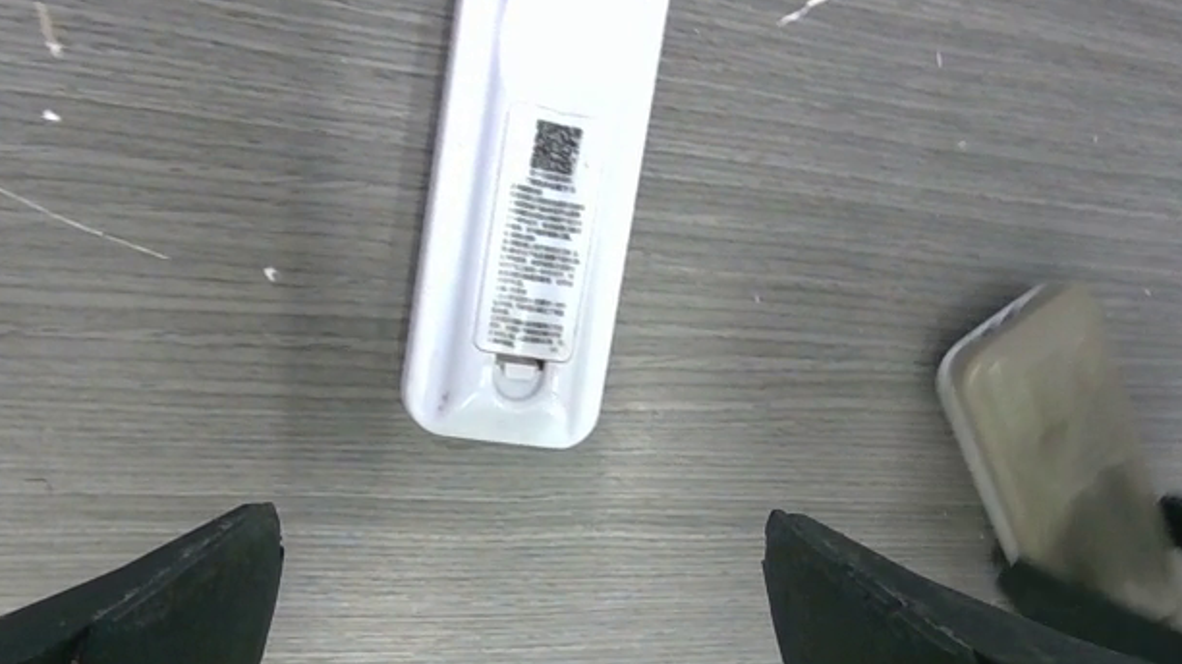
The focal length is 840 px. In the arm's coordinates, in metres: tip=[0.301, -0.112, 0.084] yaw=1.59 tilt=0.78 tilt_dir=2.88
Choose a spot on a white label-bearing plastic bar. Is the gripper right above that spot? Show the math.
White label-bearing plastic bar: at (561, 18)
Spot straight below the gripper: (449, 460)
Error right in the picture ≈ 0.023 m
Error up in the picture ≈ 0.104 m
Picture right, in the arm's axes = (cos(yaw), sin(yaw)) = (cos(1.59), sin(1.59)) = (-0.019, 1.000)
Picture up, in the arm's axes = (-sin(yaw), cos(yaw)) = (-1.000, -0.019)
Move = error right × picture right + error up × picture up = 0.023 × (-0.019, 1.000) + 0.104 × (-1.000, -0.019) = (-0.104, 0.021) m
New position = tip + move = (0.301, -0.112) + (-0.104, 0.021) = (0.197, -0.091) m
Distance to move = √((-0.104)² + 0.021²) = 0.106 m
Lined up (within 0.02 m)? 0.106 ≥ 0.02, so no
